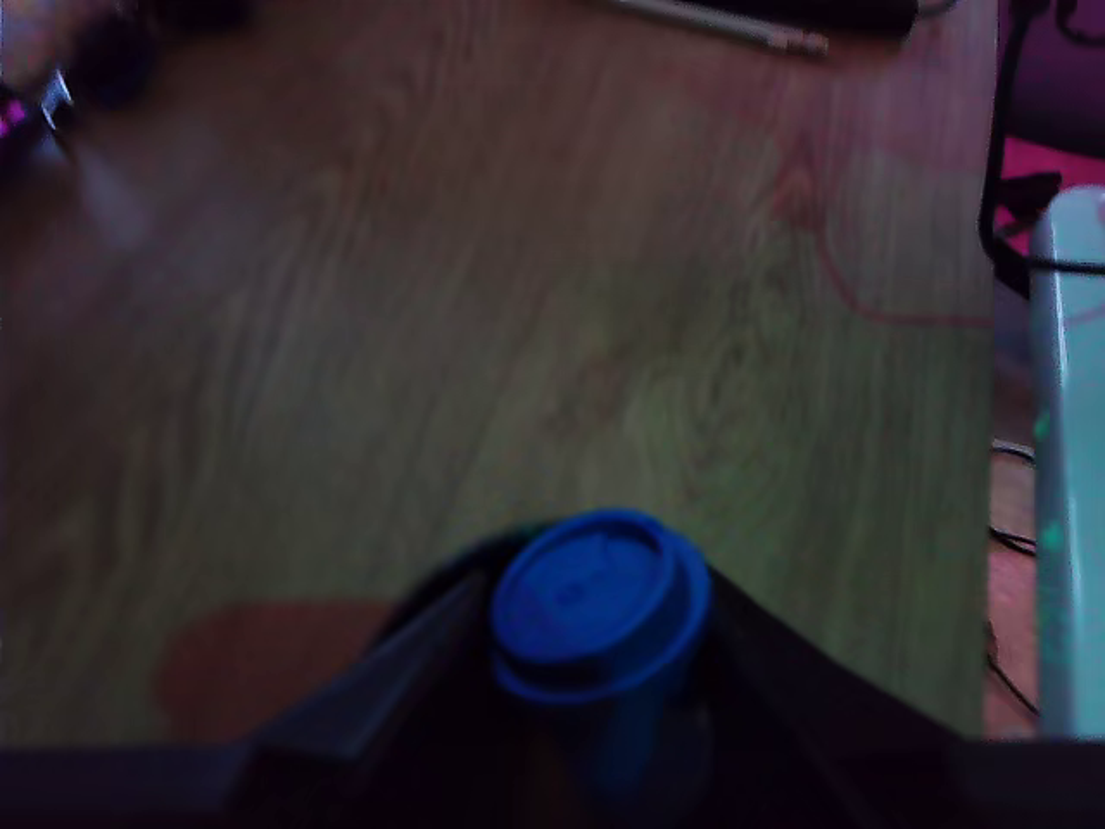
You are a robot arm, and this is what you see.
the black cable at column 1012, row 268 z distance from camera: 32.9 centimetres
